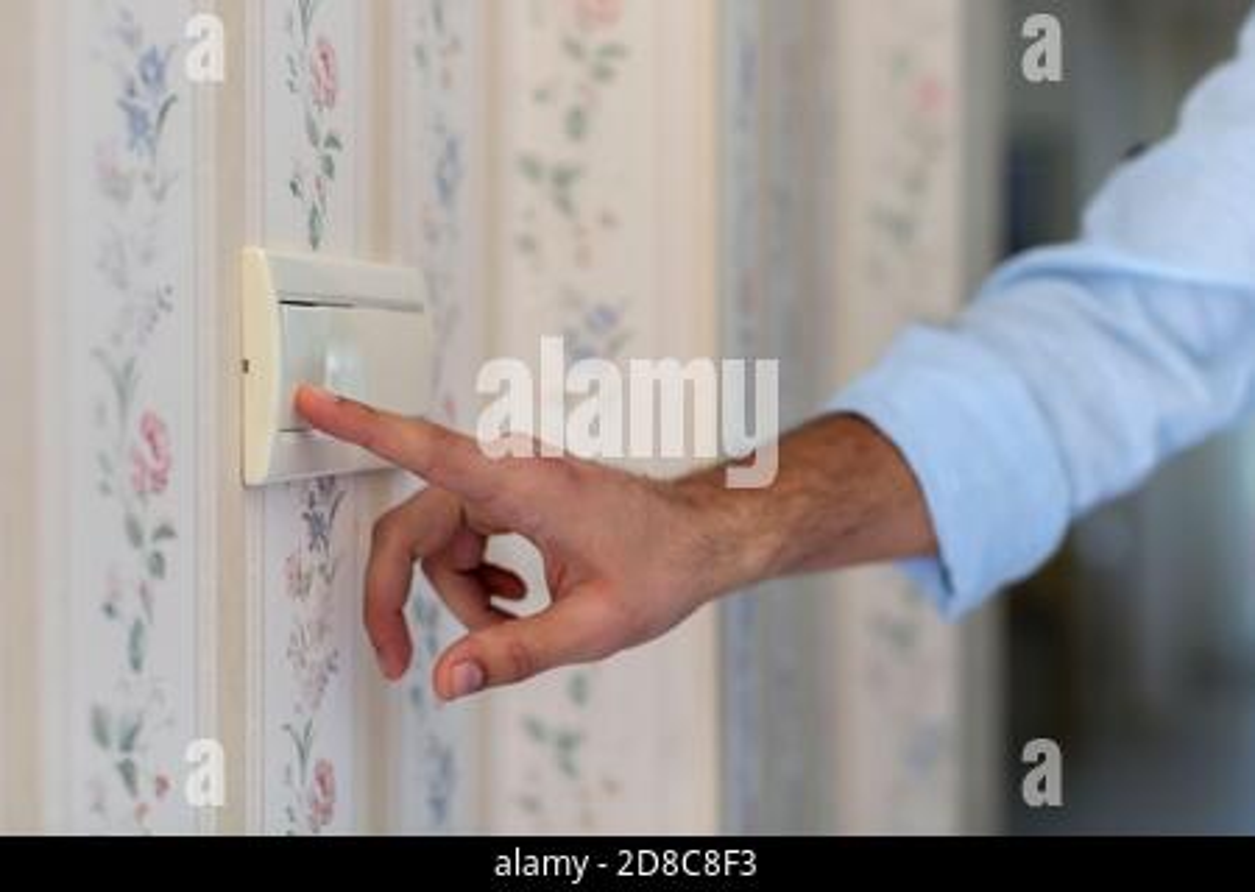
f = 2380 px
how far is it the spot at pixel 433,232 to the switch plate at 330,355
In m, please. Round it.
0.16 meters
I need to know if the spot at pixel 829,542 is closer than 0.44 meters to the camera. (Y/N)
N
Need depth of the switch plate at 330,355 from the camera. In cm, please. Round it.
87 centimeters
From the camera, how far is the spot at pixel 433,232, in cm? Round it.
103 centimeters
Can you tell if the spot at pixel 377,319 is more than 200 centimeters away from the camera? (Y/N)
N
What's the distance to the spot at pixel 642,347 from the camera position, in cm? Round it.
116 centimeters
